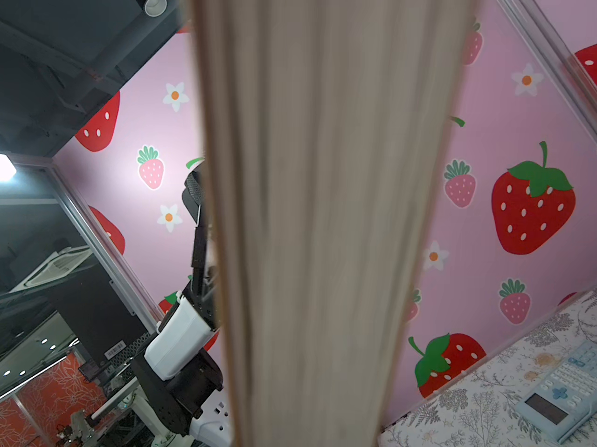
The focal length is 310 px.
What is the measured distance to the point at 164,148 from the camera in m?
0.742

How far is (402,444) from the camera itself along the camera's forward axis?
0.611 meters

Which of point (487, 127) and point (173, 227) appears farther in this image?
point (173, 227)

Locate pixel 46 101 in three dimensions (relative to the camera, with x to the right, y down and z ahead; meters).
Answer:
(-1.991, -0.906, 2.453)

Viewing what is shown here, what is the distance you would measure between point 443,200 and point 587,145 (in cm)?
30.7

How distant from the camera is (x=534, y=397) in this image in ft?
1.645

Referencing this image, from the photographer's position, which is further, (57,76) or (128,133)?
(57,76)

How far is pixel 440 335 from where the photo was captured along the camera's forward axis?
71.6 centimetres

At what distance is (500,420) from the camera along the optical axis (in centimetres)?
52.0

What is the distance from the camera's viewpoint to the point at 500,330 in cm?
70.1

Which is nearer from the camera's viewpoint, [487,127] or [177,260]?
[487,127]

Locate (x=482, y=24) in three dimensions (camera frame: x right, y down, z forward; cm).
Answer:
(38.5, -39.1, 65.5)

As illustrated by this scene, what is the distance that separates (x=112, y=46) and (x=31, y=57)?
1.687ft

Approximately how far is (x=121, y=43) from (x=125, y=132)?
204.3 cm

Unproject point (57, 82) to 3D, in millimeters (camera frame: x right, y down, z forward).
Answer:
(-1826, -1001, 2349)

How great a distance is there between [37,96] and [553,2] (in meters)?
3.123

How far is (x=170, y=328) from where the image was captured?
0.357 m

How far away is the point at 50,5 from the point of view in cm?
198.4

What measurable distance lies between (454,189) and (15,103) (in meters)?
3.069

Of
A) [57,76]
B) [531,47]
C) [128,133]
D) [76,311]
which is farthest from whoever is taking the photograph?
[57,76]

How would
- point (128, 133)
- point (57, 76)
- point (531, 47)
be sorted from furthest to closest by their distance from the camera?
point (57, 76), point (128, 133), point (531, 47)

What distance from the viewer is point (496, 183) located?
0.679m

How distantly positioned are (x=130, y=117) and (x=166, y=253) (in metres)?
0.316
